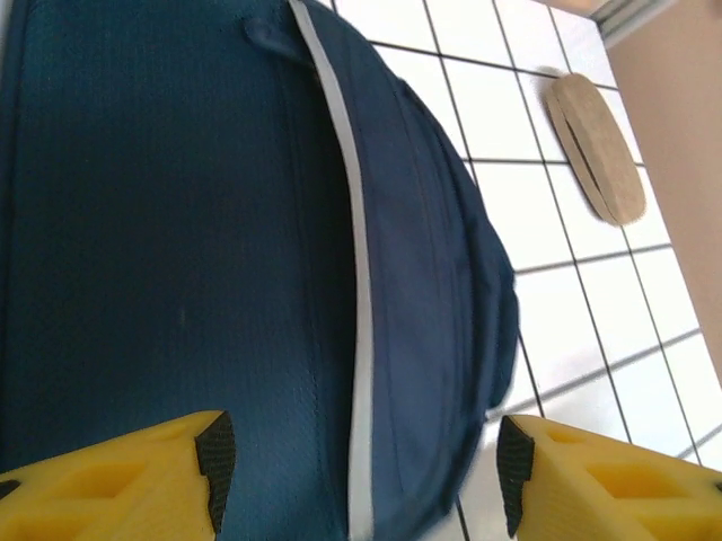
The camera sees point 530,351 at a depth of 0.353 metres.
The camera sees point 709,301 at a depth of 0.534 metres.
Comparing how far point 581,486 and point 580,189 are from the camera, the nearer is point 581,486.
